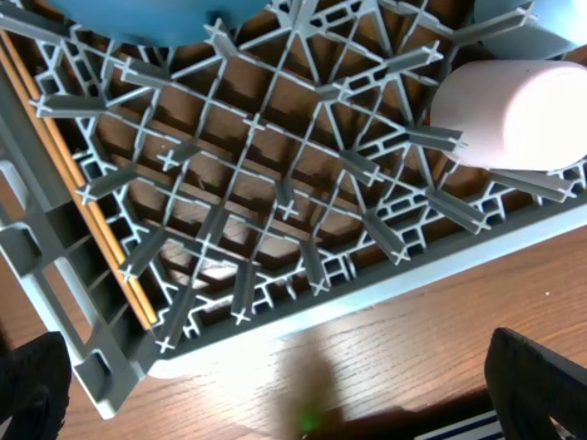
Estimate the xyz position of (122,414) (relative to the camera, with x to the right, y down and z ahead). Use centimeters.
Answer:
(-16.1, 18.3, 37.6)

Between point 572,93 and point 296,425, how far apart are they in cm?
34.8

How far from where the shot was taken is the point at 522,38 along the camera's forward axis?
253mm

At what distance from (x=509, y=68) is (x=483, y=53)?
0.070m

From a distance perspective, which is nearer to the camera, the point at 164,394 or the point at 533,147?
the point at 533,147

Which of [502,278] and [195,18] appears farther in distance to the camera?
[502,278]

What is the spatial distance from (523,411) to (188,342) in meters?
0.300

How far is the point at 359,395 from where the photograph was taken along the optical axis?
387mm

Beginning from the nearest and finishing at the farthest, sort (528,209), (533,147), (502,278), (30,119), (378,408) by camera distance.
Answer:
(533,147) < (30,119) < (528,209) < (502,278) < (378,408)

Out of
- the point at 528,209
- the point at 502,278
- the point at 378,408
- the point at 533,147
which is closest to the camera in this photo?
the point at 533,147

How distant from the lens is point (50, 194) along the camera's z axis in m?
0.276

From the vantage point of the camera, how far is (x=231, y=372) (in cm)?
37.2

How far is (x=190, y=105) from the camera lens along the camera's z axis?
0.304m

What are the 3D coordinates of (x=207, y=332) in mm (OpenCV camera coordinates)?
(-74, 97, 348)

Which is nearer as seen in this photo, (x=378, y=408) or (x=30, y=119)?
(x=30, y=119)

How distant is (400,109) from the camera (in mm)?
308

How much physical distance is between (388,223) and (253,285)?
0.394 feet

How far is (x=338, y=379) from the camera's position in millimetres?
381

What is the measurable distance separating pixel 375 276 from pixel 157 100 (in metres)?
0.218

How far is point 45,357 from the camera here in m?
0.083

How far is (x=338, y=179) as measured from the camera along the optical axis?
31.6 centimetres

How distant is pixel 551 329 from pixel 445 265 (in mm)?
145

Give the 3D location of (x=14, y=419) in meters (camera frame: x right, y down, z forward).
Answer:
(-0.056, 0.040, 0.080)
